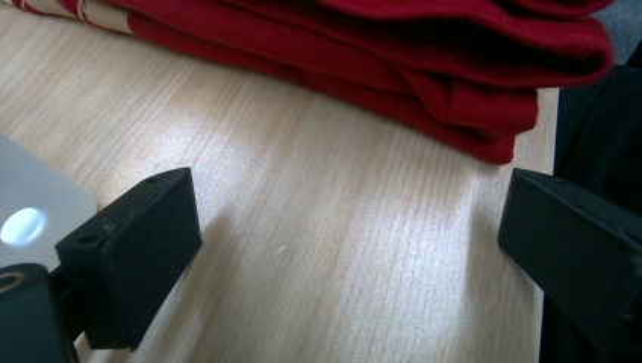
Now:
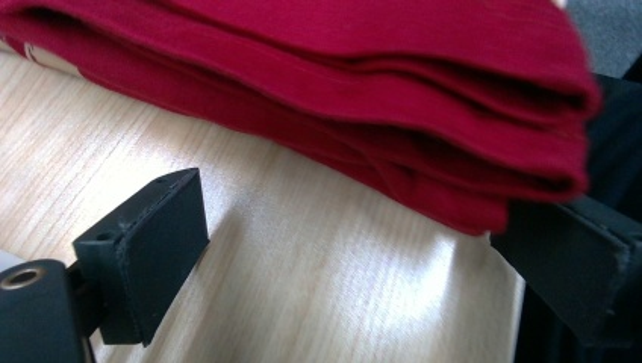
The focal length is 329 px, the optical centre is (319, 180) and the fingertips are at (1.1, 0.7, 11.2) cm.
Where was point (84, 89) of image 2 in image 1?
[127, 48]
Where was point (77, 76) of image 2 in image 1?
[124, 32]
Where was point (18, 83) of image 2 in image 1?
[66, 43]
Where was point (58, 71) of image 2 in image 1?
[105, 30]
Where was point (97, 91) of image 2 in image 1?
[140, 48]
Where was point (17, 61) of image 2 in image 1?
[64, 25]
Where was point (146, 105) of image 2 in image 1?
[186, 58]
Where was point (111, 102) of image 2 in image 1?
[152, 58]
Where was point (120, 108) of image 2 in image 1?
[160, 63]
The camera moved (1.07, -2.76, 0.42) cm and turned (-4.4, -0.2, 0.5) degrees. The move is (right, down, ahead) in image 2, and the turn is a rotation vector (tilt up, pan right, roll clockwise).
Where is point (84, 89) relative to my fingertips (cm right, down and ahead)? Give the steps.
Match in image 1: (127, 48)
Lens distortion: small
Without the rotation = (127, 48) rotated by (4.4, 0.2, -0.5) degrees = (121, 20)
Disparity in y = 20 - 89 = -69 px
Pixels from centre = 20 - 180 = -160 px
Depth = (focal length * move down - pixels from centre * move ahead) / disparity = (329 * (-2.76) - (-160) * 0.42) / (-69) = (-908.04 - (-67.2)) / (-69) = -840.84 / (-69) = 12.2 cm
Right of the camera = (x - centre x) * depth / focal length = (84 - 319) * 12.2 / 329 = -8.7 cm
Down from the camera = (y - centre y) * depth / focal length = (89 - 180) * 12.2 / 329 = -3.4 cm
Offset = (right, down, depth) - fingertips = (-8.7, -3.4, 12.2) - (1.1, 0.7, 11.2) = (-9.8, -4.1, 1.0) cm
Between the fingers? no
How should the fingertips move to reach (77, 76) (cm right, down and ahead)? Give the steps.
Match in image 1: (124, 32)
Lens distortion: small
Without the rotation = (124, 32) rotated by (4.4, 0.2, -0.5) degrees = (117, 3)
Disparity in y = 3 - 76 = -73 px
Pixels from centre = 3 - 180 = -177 px
Depth = (focal length * move down - pixels from centre * move ahead) / disparity = (329 * (-2.76) - (-177) * 0.42) / (-73) = (-908.04 - (-74.34)) / (-73) = -833.7 / (-73) = 11.4 cm
Right of the camera = (x - centre x) * depth / focal length = (77 - 319) * 11.4 / 329 = -8.4 cm
Down from the camera = (y - centre y) * depth / focal length = (76 - 180) * 11.4 / 329 = -3.6 cm
Offset = (right, down, depth) - fingertips = (-8.4, -3.6, 11.4) - (1.1, 0.7, 11.2) = (-9.5, -4.3, 0.2) cm
Between the fingers? no
